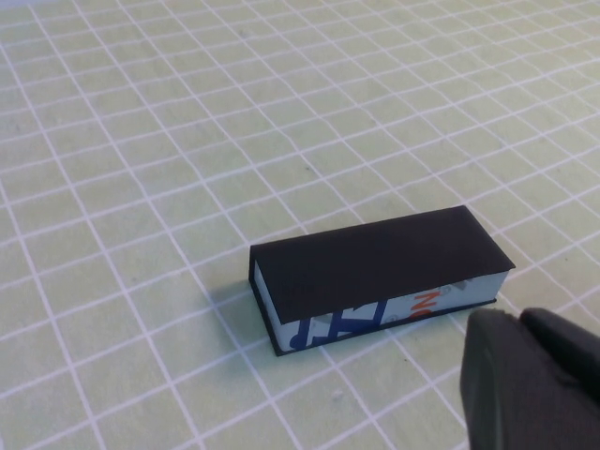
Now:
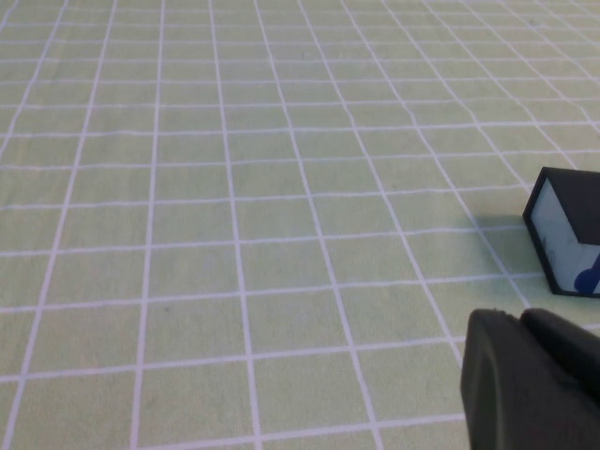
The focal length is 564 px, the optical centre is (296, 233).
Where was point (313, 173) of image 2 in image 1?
[52, 289]
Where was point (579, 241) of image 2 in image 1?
[281, 322]
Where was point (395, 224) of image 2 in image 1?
[140, 326]
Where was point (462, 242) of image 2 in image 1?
[201, 326]
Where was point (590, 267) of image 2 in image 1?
[296, 333]
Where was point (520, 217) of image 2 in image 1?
[247, 280]
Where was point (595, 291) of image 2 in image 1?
[307, 344]
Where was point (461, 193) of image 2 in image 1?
[196, 269]
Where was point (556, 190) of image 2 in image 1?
[262, 274]
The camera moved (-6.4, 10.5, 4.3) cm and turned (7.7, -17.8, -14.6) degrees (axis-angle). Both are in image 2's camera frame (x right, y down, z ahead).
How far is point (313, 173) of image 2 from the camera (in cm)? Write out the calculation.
Same point in image 1: (52, 289)
Lens distortion: small
Without the rotation = (52, 289) rotated by (-7.7, 17.8, 14.6) degrees = (222, 321)
Shift in y = 321 − 173 = 148 px
Pixels from centre = 321 − 233 = 88 px
Depth = (focal length × move down − pixels from centre × move ahead) ÷ shift = (564 × 10.5 − 88 × 4.3) ÷ 148 = (5922 − 378.4) ÷ 148 = 5543.6 ÷ 148 = 37.5 cm
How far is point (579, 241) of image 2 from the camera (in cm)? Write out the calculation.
Same point in image 1: (281, 322)
Lens distortion: small
Without the rotation = (281, 322) rotated by (-7.7, 17.8, 14.6) degrees = (427, 422)
Shift in y = 422 − 241 = 181 px
Pixels from centre = 422 − 233 = 189 px
Depth = (focal length × move down − pixels from centre × move ahead) ÷ shift = (564 × 10.5 − 189 × 4.3) ÷ 181 = (5922 − 812.7) ÷ 181 = 5109.3 ÷ 181 = 28.2 cm
